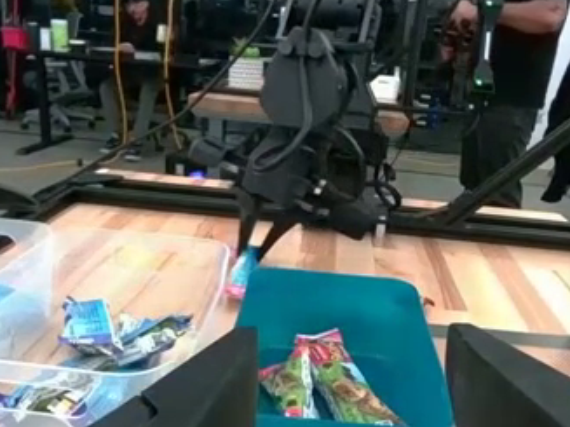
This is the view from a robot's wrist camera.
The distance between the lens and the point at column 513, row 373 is 3.1 inches.
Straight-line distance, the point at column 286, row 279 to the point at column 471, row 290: 10.1 inches.
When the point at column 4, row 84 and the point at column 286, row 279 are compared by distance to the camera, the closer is the point at column 286, row 279.
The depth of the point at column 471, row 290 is 23.5 inches.
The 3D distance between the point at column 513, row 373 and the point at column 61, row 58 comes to 156.1 inches.
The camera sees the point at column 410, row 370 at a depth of 15.5 inches.
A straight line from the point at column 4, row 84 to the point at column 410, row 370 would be 170.3 inches long.
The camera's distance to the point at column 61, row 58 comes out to 143.6 inches.
